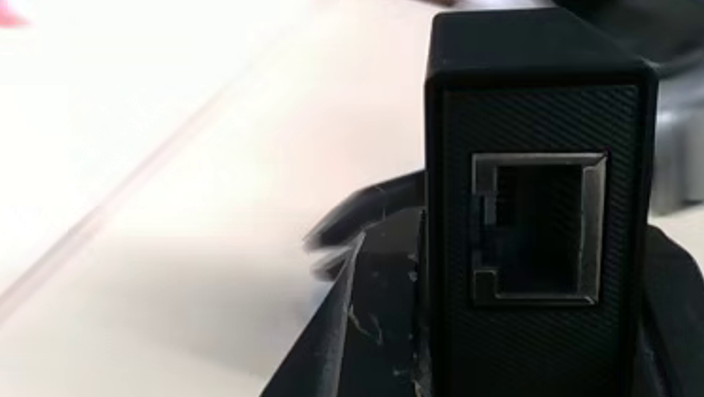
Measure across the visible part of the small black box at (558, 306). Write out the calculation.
True size ≈ 2.0 cm
Edge pixels: (427, 306), (638, 306)
Size in pixels = 638 - 427 = 211 px
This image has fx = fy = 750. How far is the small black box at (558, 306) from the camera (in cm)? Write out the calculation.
Depth = focal length · true size / size in pixels = 750 · 2.0 / 211 = 7.1 cm
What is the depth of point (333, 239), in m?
0.353
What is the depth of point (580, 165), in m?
0.068
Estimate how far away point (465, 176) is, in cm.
6.9
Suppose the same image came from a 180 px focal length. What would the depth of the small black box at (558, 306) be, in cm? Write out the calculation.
Depth = focal length · true size / size in pixels = 180 · 2.0 / 211 = 1.7 cm
